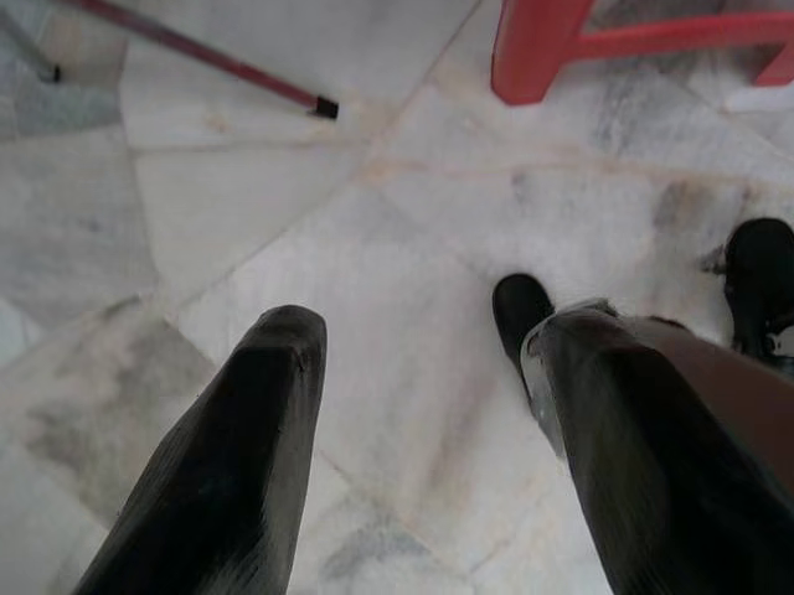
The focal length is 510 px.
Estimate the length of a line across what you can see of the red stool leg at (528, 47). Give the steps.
True span ≈ 7.6 cm
Opposite edges: (497, 41), (570, 56)
Span in the image = √((570 - 497)² + (56 - 41)²) = 75 px
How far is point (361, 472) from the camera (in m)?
0.662
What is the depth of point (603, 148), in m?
0.610
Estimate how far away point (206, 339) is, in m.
0.686
